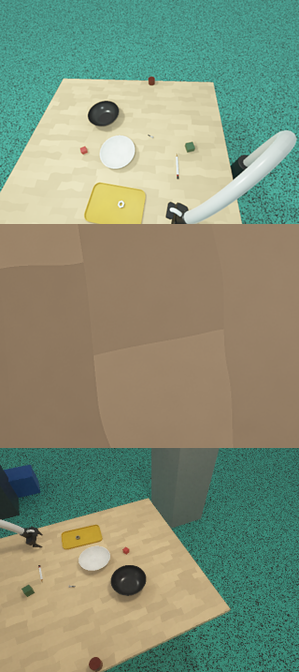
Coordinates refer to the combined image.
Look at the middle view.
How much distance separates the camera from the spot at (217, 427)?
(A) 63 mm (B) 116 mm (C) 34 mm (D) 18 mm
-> (B) 116 mm
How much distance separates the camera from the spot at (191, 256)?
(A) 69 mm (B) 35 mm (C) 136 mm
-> (C) 136 mm
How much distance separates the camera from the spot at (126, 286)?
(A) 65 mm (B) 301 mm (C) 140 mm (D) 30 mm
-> (C) 140 mm
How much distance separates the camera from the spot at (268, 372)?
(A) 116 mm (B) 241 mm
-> (A) 116 mm
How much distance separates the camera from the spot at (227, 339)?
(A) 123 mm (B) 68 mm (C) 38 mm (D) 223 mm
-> (A) 123 mm
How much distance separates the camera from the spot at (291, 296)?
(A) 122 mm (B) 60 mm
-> (A) 122 mm
